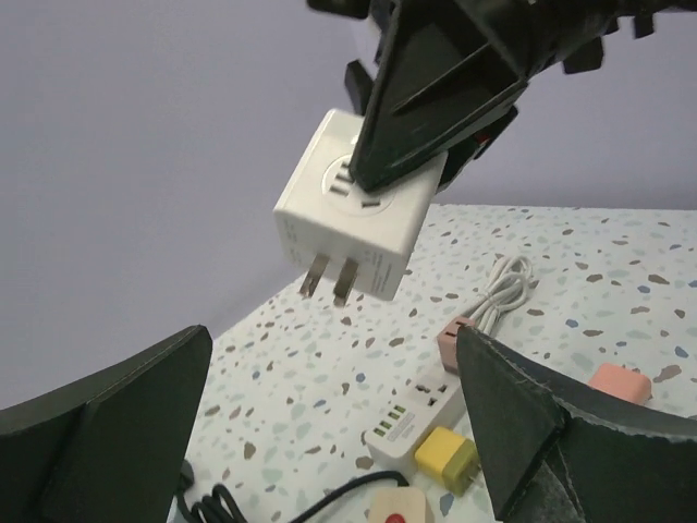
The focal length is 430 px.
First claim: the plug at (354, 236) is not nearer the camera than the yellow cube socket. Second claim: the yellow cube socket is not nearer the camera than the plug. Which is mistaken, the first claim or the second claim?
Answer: the first claim
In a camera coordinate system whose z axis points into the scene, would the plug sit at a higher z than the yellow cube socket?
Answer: no
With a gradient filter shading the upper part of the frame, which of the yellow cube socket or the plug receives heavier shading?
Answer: the plug
